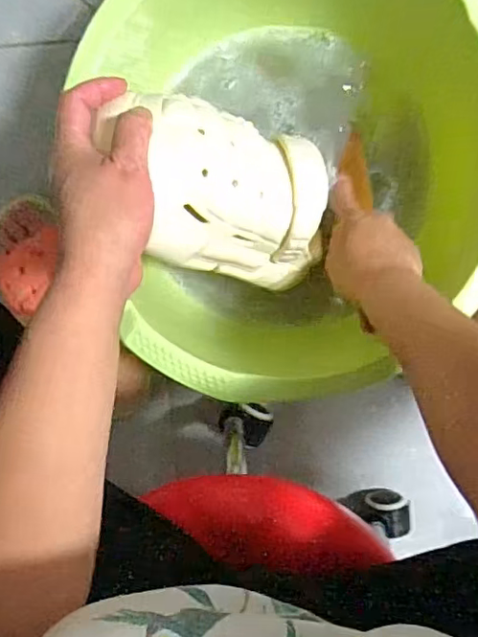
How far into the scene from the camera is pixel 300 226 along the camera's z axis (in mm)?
450

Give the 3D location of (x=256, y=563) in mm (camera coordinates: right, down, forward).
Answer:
(14, 203, 442)

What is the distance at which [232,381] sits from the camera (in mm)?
468

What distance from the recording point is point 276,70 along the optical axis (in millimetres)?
569

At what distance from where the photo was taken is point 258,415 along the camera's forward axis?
0.612 meters

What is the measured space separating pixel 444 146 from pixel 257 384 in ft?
0.925

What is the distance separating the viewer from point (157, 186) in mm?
372

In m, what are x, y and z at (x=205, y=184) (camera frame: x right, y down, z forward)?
(-0.022, -0.089, 0.385)

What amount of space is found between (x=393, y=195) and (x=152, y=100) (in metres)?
0.286

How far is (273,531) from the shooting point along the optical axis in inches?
17.66

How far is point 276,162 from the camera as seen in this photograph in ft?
1.409

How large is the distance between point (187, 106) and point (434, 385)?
0.250m

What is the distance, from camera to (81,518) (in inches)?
10.87

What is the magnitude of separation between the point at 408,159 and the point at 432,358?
0.267 meters

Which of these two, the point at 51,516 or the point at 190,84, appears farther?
the point at 190,84

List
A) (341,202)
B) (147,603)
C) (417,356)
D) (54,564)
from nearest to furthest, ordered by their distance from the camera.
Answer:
1. (147,603)
2. (54,564)
3. (417,356)
4. (341,202)

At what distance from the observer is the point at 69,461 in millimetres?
281

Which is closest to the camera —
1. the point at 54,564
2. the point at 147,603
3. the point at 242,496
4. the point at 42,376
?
the point at 147,603

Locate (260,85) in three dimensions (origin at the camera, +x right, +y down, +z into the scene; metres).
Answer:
(0.022, -0.228, 0.570)

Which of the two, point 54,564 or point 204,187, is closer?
point 54,564

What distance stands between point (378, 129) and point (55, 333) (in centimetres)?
42.3

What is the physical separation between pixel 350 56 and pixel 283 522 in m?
0.446

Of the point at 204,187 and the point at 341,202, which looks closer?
the point at 204,187
